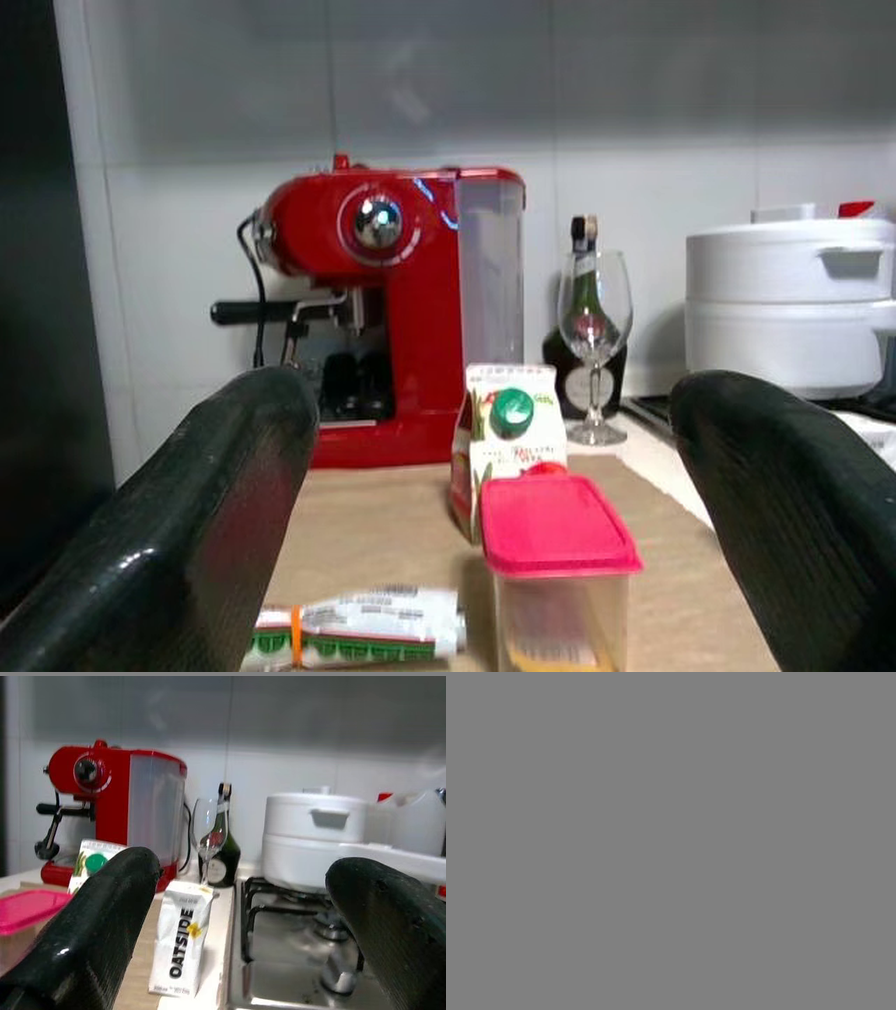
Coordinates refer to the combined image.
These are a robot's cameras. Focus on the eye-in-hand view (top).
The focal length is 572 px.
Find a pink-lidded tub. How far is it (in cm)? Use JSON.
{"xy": [557, 582], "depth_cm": 22.6}
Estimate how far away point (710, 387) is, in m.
0.090
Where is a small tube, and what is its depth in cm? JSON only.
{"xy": [358, 628], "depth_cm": 24.6}
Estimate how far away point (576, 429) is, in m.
0.610
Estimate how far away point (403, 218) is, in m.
0.504
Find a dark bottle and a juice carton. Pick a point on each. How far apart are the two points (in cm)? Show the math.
Dark bottle: at (580, 301), depth ≈ 63.3 cm
Juice carton: at (509, 443), depth ≈ 37.5 cm
Offset in the image plane ≈ 15.0 cm
Depth offset = 63.3 - 37.5 = 25.8 cm
Distance = √(offset in the image plane² + depth offset²) = √(15.0² + 25.8²) = 29.8 cm
